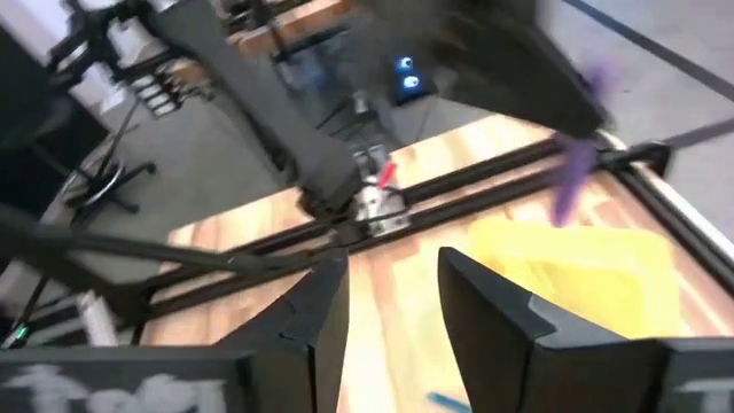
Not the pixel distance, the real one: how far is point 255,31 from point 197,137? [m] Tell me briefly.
About 1.60 m.

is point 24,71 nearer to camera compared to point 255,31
Nope.

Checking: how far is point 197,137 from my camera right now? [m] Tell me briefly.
Around 2.68 m.

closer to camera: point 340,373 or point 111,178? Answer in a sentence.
Pretty sure it's point 340,373.

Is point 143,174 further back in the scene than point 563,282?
Yep.

